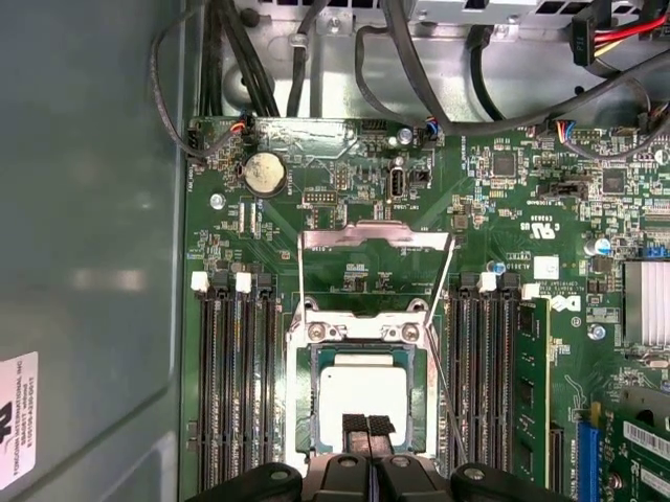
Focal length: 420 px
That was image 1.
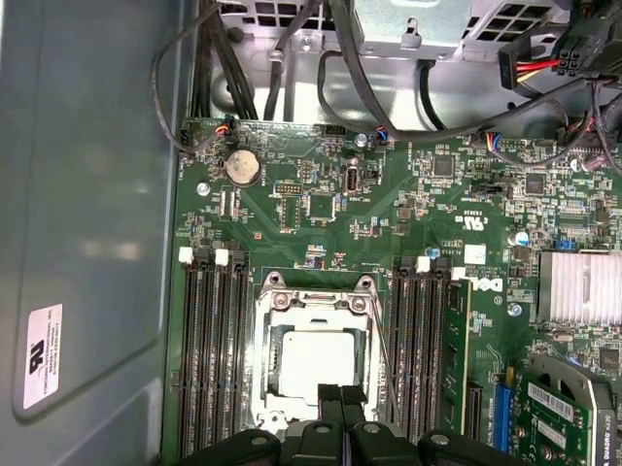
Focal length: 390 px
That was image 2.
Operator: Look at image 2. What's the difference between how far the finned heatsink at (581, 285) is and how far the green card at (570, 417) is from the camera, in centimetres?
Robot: 5.2
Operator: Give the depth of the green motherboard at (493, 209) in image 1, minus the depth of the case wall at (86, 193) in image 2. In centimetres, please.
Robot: 6.8
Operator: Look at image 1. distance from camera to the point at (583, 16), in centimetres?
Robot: 17.4
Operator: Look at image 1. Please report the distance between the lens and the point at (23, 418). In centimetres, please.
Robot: 10.2
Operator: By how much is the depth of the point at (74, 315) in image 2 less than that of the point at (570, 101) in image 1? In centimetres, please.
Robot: 6.2
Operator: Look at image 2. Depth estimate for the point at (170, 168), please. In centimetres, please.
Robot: 22.8
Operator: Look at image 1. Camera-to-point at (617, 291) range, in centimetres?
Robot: 21.3
